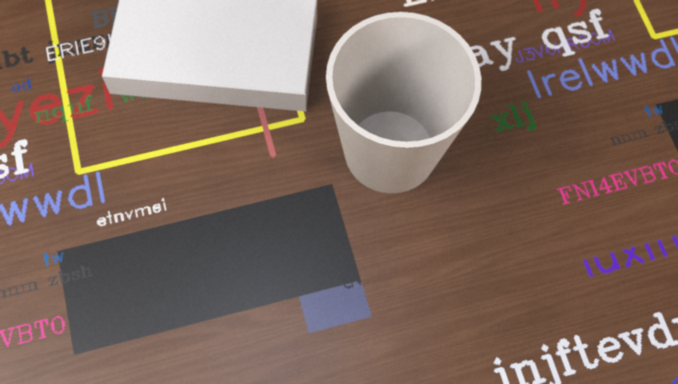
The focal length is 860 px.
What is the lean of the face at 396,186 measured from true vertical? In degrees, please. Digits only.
8
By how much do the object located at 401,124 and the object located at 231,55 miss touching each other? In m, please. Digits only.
0.026
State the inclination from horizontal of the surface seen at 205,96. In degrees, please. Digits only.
90
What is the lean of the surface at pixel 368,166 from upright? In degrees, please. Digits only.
8
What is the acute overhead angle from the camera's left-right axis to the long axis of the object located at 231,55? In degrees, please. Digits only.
5
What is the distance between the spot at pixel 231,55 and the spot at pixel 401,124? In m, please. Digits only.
0.107
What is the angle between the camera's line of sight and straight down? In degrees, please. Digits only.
23
